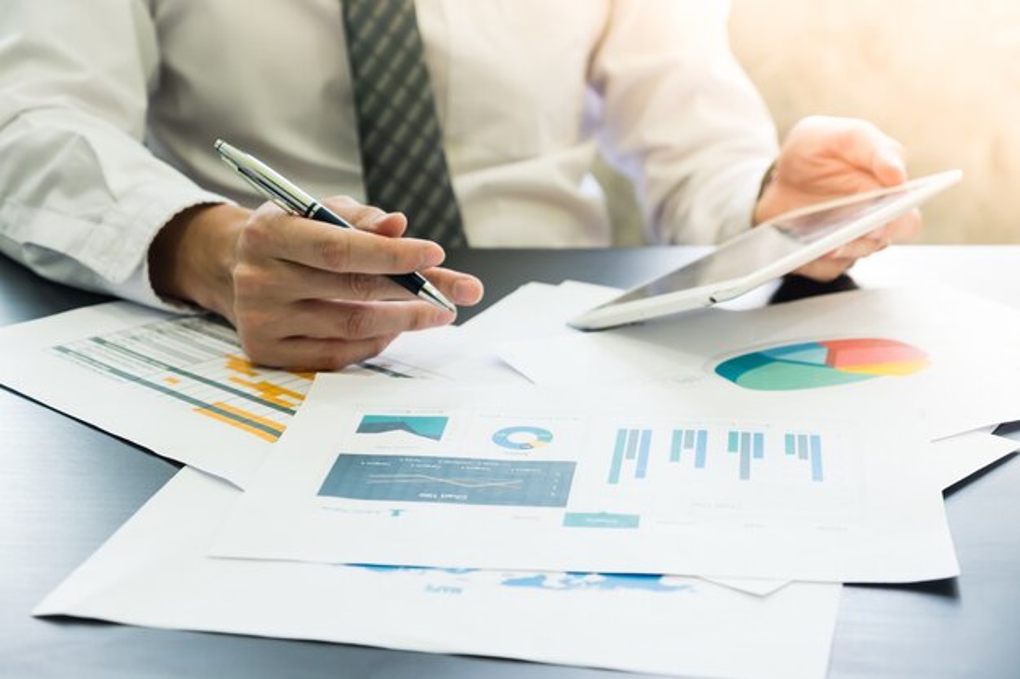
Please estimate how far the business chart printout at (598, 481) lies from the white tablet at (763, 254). roughly 24.3 cm
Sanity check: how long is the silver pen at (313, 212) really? roughly 13.5 cm
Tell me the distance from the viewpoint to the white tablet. roughly 91.0 cm
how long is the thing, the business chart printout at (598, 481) roughly 26.8 cm
